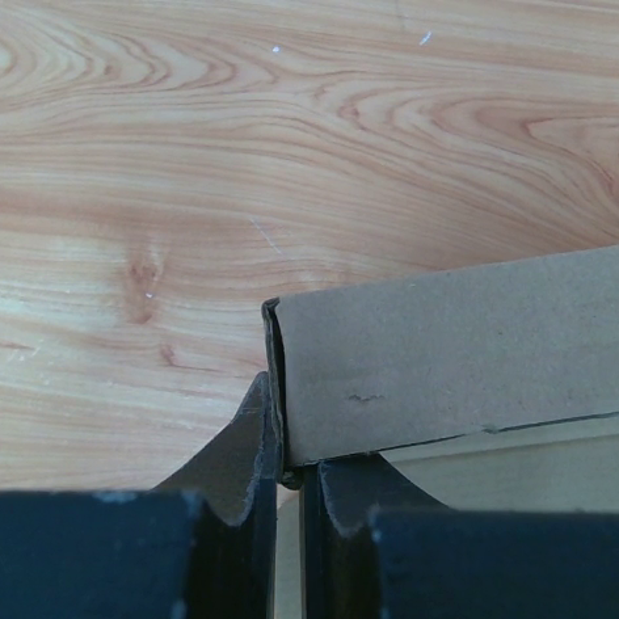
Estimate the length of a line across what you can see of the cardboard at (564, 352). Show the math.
Actual span ≈ 2.8 cm
Edges: (550, 255), (574, 418)
Apparent span = √((574 − 550)² + (418 − 255)²) = 165 px
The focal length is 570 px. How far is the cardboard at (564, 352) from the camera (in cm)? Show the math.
Depth = focal length × actual span / apparent span = 570 × 2.8 / 165 = 9.7 cm
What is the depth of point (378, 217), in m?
0.233
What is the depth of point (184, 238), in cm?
23.7
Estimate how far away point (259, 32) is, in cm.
24.7
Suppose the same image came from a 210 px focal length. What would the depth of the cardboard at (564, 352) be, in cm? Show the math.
Depth = focal length × actual span / apparent span = 210 × 2.8 / 165 = 3.6 cm
